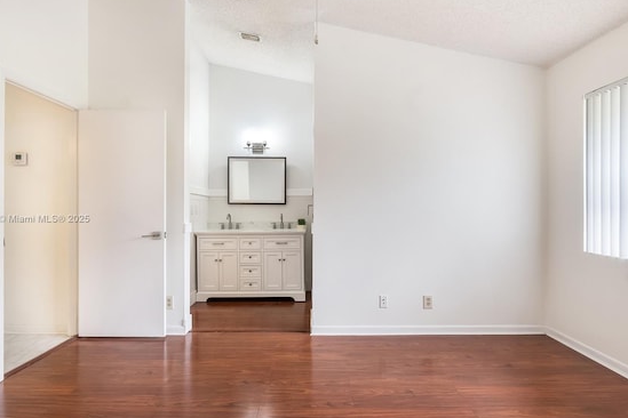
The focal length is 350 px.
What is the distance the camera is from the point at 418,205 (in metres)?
3.44

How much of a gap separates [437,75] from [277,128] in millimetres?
2562

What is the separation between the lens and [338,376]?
100.0 inches

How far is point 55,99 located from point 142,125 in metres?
0.70

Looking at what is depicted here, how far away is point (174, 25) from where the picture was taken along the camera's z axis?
348 centimetres

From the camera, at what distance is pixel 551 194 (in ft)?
11.1

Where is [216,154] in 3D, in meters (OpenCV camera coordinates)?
(-1.47, -0.81, 5.30)

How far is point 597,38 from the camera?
286 cm

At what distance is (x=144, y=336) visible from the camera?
3.30 meters

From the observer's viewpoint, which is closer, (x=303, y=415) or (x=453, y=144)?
(x=303, y=415)

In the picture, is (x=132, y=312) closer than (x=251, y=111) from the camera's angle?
Yes

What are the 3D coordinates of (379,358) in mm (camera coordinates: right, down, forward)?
(537, 1234, 2875)

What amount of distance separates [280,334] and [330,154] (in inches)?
72.3

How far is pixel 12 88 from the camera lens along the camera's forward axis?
337cm

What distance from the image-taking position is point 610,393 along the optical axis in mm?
2330

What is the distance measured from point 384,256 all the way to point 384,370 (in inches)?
43.5

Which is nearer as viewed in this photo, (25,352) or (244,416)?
(244,416)

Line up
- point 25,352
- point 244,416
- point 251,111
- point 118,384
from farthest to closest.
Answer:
point 251,111
point 25,352
point 118,384
point 244,416

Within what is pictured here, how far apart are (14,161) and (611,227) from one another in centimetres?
527

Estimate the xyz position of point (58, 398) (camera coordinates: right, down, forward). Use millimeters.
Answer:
(-1662, 1234, 2230)

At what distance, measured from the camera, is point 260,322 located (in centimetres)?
383

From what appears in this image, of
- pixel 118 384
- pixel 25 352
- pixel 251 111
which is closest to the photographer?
pixel 118 384

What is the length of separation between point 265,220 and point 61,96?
9.55ft
